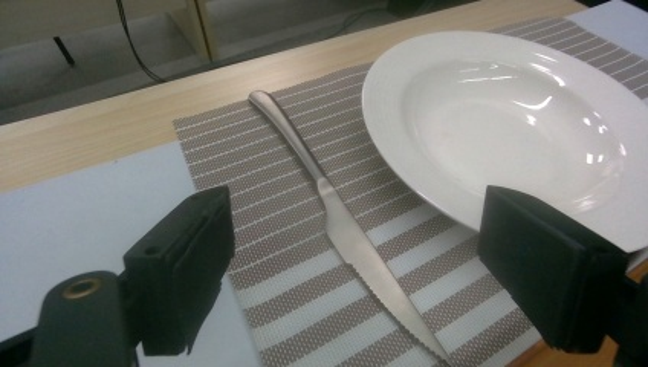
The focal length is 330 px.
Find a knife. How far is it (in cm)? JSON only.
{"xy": [344, 230], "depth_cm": 20.6}
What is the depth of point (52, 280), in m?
0.182
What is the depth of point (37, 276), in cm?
18.3
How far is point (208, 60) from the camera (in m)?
1.328
